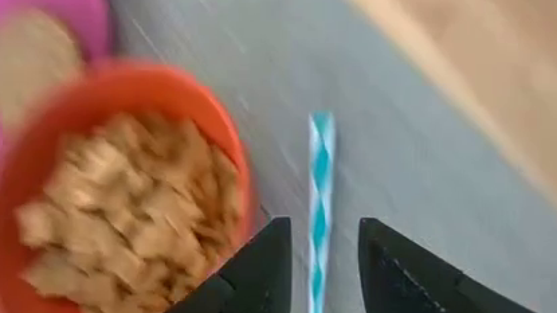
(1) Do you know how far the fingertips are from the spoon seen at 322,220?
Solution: 0.130 meters
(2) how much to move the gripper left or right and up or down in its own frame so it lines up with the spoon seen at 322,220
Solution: 0.010 meters right, 0.057 meters down
